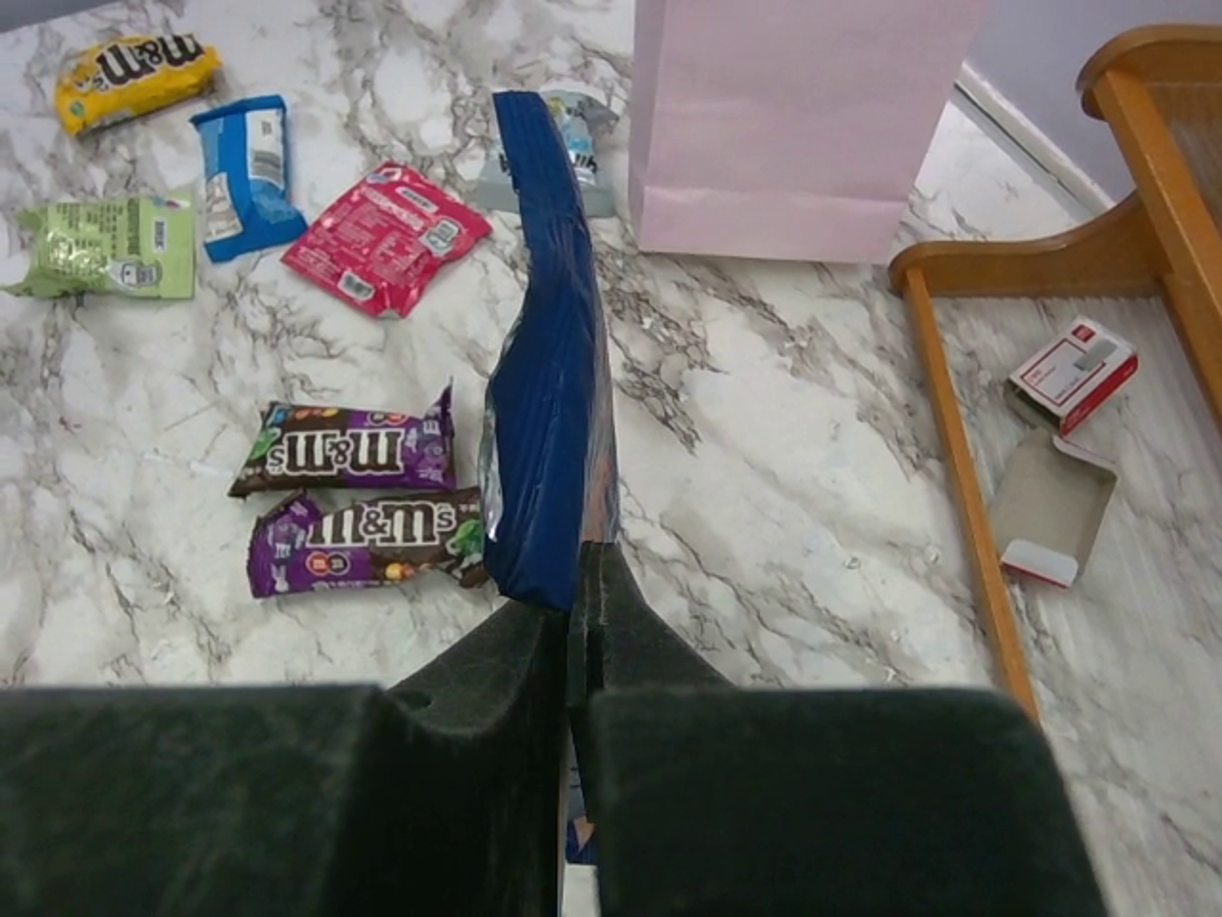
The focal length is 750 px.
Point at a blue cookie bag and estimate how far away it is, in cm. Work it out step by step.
Position in the image: (243, 134)
Opposite edges: (207, 185), (288, 170)
Size in pixels = sqrt((288 - 207)^2 + (185 - 170)^2) = 82 px
True size ≈ 4.9 cm
Depth = focal length * true size / size in pixels = 750 * 4.9 / 82 = 44.8 cm
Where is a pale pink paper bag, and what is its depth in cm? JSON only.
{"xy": [787, 113], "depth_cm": 36.1}
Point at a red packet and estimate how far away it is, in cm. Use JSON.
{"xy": [384, 239], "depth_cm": 46.6}
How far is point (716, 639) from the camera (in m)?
0.38
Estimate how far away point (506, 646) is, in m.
0.09
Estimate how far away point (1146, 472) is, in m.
0.42
